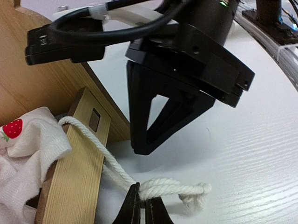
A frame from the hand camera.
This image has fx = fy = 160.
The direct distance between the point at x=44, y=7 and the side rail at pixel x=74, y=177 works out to 64.7 cm.
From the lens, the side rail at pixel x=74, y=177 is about 10.2 cm away.
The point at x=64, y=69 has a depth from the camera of 12.9 cm.
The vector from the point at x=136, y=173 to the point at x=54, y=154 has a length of 11.7 cm.
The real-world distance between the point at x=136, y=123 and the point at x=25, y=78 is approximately 12.9 cm.
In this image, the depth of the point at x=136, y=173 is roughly 17.5 cm.
